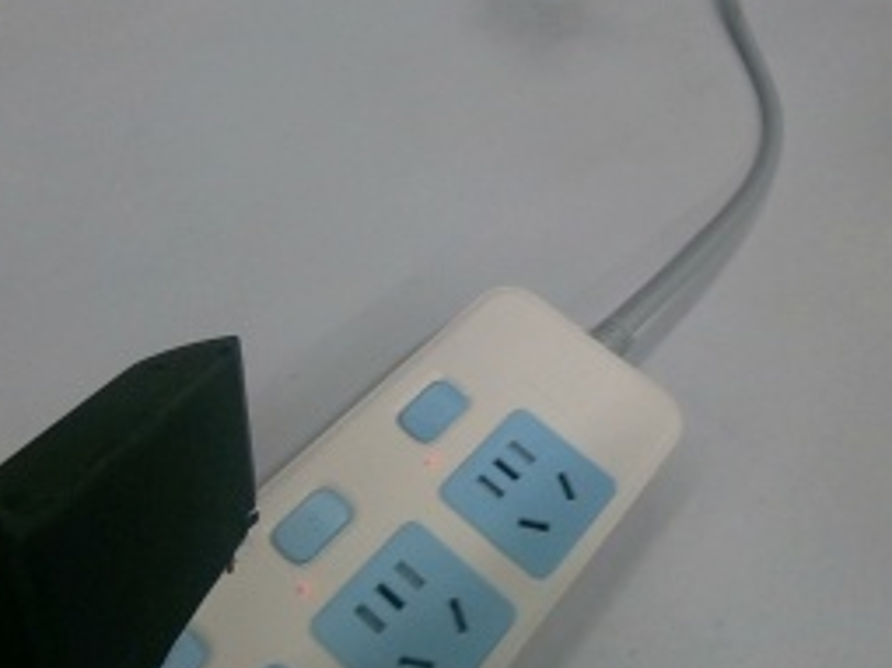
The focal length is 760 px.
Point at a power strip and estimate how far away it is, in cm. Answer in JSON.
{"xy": [446, 505], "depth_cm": 18.9}
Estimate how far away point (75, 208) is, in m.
0.254
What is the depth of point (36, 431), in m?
0.211
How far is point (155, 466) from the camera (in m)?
0.074
